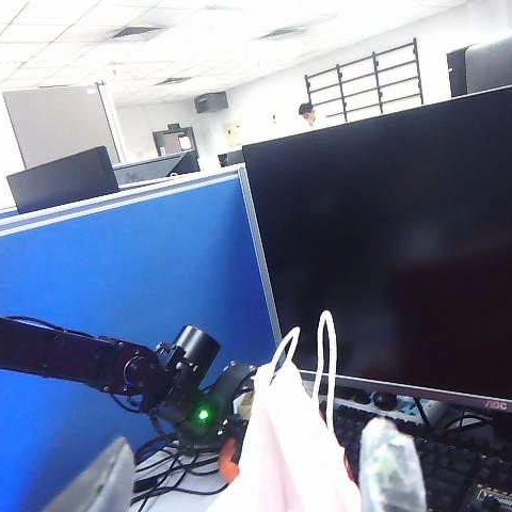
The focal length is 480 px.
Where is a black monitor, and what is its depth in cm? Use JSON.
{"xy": [445, 236], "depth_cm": 55.8}
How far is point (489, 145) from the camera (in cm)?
50.4
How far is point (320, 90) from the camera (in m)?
7.084
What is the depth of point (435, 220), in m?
0.559
